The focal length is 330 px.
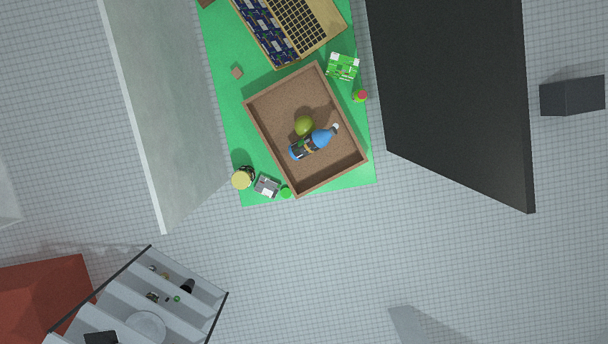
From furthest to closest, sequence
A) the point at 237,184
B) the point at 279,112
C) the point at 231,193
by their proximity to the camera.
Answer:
the point at 231,193, the point at 279,112, the point at 237,184

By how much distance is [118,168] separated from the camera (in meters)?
2.100

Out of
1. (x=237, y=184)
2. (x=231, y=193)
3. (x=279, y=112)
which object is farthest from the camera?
(x=231, y=193)

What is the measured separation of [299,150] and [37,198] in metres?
1.996

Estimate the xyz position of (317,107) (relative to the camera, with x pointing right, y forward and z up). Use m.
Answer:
(0.049, 1.220, 0.241)

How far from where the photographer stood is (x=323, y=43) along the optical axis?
1.172 metres

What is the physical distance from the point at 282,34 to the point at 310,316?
186.6 centimetres

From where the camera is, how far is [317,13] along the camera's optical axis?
3.788 feet

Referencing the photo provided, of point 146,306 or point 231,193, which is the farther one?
point 231,193

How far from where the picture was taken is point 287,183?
3.929ft

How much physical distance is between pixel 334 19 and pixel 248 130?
503 mm

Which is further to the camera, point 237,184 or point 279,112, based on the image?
point 279,112

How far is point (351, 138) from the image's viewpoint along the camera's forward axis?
1222mm

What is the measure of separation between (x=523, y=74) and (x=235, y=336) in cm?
230.9

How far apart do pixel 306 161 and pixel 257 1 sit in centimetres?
58.0

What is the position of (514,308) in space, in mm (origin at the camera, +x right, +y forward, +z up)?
(1448, 2260, -940)

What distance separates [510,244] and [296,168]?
1748mm

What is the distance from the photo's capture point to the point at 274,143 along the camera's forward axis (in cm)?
124.5

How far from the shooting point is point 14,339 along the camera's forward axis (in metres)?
1.823

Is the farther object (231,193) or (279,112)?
(231,193)

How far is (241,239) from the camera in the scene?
85.84 inches

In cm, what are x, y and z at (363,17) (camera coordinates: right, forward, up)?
(35.3, 193.6, 91.1)

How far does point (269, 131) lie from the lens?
1.237m
